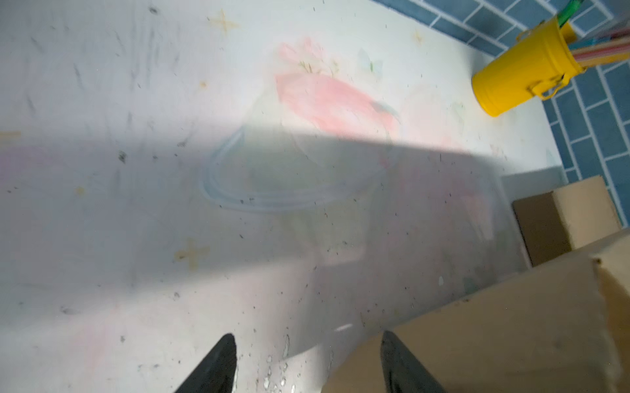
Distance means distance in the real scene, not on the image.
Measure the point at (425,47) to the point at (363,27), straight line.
around 139 millimeters

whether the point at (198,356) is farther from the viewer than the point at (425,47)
no

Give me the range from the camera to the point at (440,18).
around 435 millimeters

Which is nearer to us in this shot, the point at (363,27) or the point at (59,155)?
the point at (59,155)

